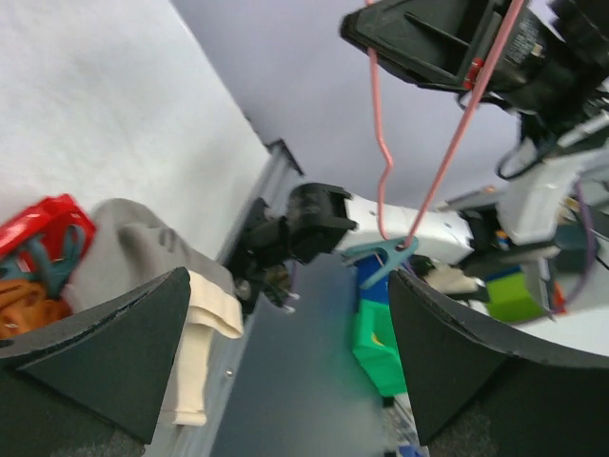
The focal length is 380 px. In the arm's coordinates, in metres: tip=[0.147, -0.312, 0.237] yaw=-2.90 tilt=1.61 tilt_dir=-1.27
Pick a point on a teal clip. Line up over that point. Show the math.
Teal clip: at (387, 249)
Spot straight below the gripper: (9, 382)
Gap right in the image: about 0.266 m
Gap up in the image: about 0.228 m
Image right, in the arm's axes = (cos(yaw), sin(yaw)) = (cos(-2.90), sin(-2.90)) = (-0.971, -0.239)
Image up, in the arm's axes = (-sin(yaw), cos(yaw)) = (0.239, -0.971)
Move = gap right * image right + gap up * image up = 0.266 * (-0.971, -0.239) + 0.228 * (0.239, -0.971) = (-0.204, -0.285) m
New position = tip + move = (0.147, -0.312) + (-0.204, -0.285) = (-0.057, -0.597) m
Distance to move = sqrt((-0.204)^2 + (-0.285)^2) = 0.350 m
Lined up before moving (within 0.02 m)? 0.350 >= 0.02, so no
